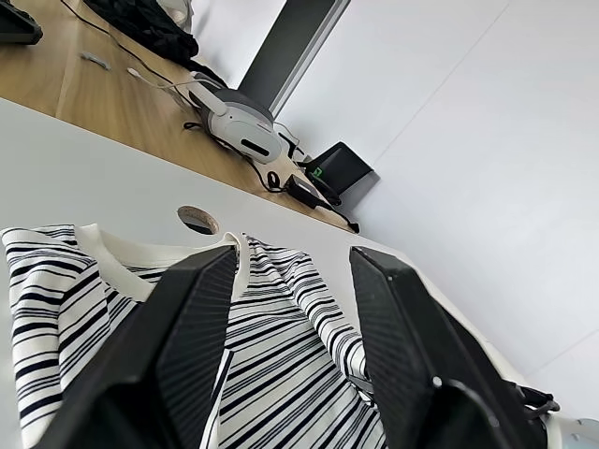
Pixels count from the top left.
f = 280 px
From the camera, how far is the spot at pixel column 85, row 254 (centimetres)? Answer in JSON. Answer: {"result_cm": 18.7}
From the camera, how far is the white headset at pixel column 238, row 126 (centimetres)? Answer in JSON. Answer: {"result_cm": 57.2}
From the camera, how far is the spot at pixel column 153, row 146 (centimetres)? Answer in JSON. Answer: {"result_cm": 41.4}
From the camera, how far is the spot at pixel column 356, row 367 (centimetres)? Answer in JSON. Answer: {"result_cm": 25.1}
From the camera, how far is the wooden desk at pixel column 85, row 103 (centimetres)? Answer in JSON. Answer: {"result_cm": 38.4}
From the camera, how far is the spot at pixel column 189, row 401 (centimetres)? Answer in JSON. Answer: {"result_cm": 6.4}
